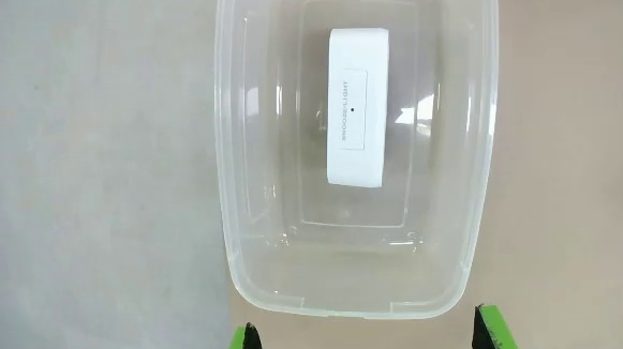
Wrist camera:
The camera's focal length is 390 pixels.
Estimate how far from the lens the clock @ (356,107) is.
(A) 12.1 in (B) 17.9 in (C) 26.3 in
(A) 12.1 in
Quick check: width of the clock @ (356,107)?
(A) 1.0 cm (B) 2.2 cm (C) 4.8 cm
(C) 4.8 cm
